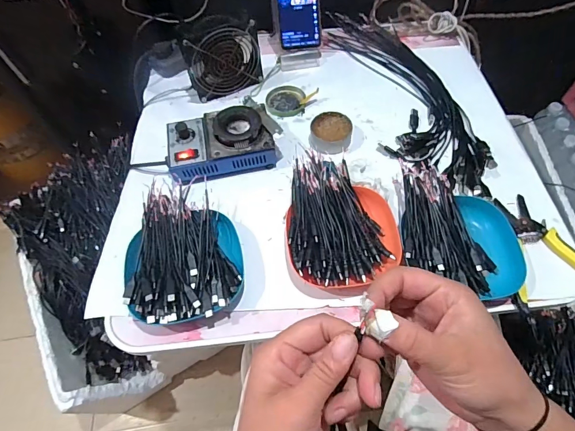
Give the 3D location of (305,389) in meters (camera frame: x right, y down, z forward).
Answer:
(0.012, 0.106, 0.224)

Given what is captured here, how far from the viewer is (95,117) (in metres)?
0.833

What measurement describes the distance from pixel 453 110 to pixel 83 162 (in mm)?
768

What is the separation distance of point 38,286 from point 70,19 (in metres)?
0.526

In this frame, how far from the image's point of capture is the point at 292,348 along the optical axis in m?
0.242

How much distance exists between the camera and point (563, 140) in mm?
887

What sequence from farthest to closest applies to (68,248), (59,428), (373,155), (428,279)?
1. (59,428)
2. (68,248)
3. (373,155)
4. (428,279)

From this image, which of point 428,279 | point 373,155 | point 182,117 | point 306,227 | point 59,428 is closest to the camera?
point 428,279

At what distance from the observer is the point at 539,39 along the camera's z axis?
2.954ft

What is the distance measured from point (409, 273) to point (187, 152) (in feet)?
1.230

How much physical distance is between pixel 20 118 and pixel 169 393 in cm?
87.7

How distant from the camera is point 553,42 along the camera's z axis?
88.3 cm

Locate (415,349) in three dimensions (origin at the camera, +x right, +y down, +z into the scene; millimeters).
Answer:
(79, 82, 219)

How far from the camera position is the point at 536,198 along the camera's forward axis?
490mm

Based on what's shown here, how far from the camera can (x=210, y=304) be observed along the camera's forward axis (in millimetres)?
421

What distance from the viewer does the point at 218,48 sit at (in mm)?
579

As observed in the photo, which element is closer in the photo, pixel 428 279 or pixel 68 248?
pixel 428 279

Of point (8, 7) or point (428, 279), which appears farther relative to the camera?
point (8, 7)

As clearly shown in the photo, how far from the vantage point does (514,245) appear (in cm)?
43.0

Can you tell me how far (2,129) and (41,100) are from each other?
0.368 meters

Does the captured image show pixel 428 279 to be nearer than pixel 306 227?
Yes

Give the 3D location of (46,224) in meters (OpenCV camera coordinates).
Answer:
(-0.508, 0.018, 0.812)

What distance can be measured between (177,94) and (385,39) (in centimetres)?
39.6
